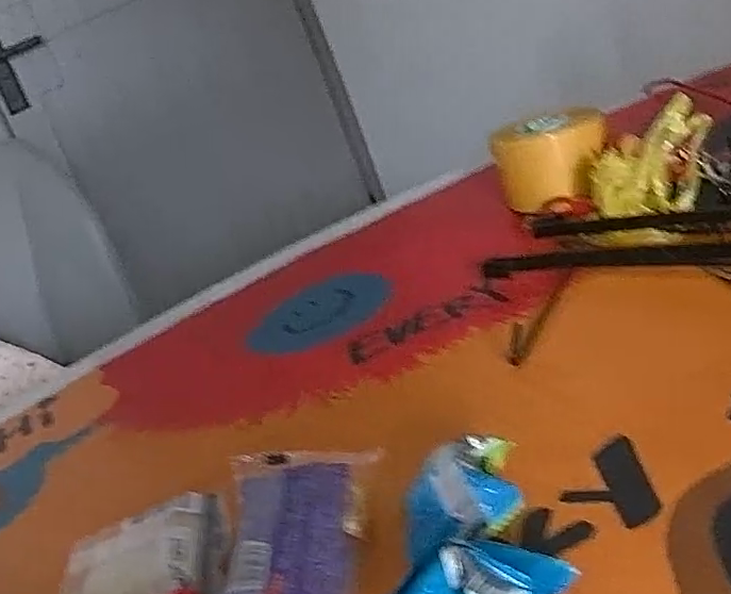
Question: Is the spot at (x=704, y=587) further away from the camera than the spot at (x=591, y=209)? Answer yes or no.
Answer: no

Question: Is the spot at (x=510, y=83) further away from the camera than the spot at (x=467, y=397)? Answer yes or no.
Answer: yes

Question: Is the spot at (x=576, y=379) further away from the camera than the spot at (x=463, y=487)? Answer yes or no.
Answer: yes

